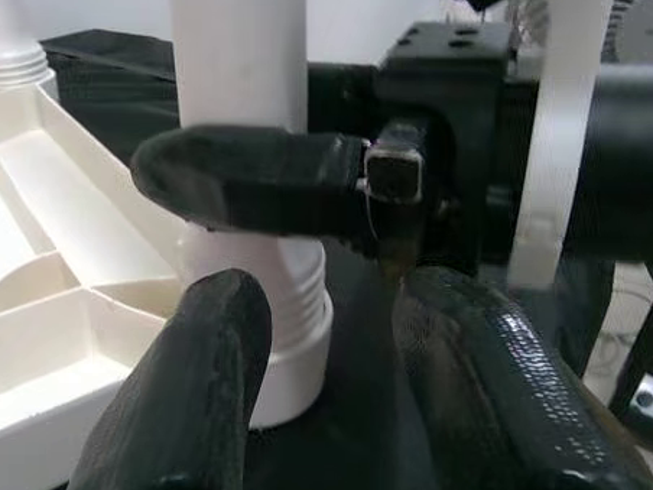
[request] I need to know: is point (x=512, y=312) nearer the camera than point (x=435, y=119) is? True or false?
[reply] true
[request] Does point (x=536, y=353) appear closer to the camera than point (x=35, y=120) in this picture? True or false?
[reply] true
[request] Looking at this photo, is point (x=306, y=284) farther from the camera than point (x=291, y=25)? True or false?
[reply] true
